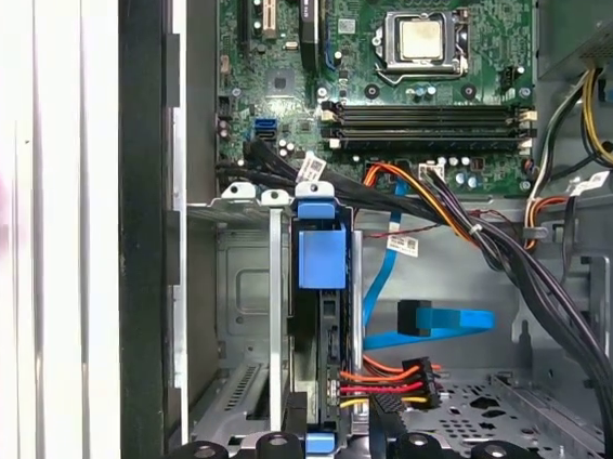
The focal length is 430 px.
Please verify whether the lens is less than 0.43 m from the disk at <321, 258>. Yes.
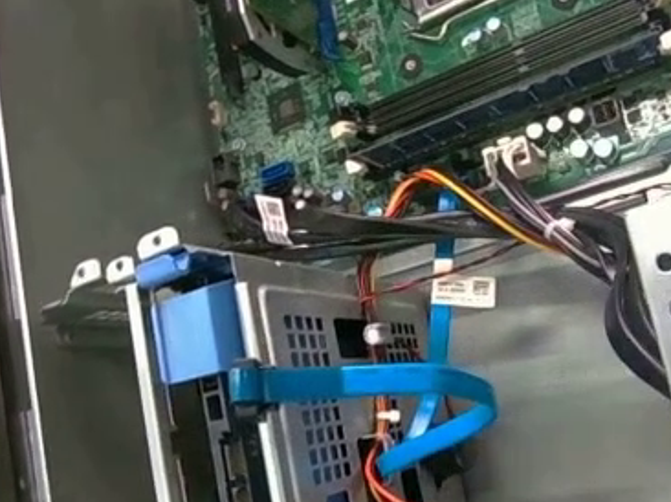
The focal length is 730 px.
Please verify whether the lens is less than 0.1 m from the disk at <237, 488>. No.
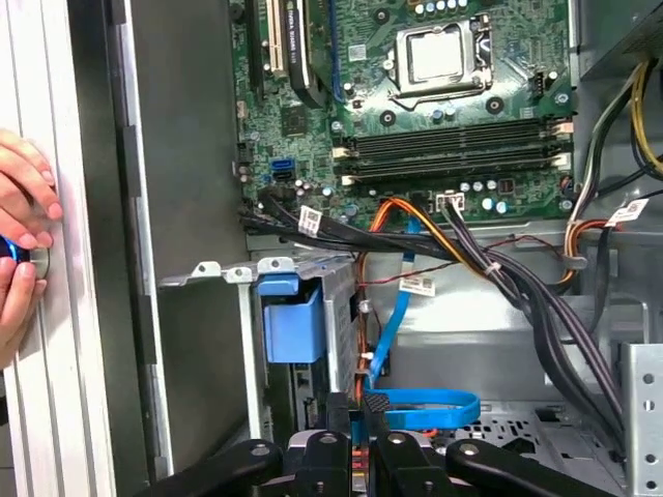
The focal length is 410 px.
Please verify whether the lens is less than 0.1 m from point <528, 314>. No.
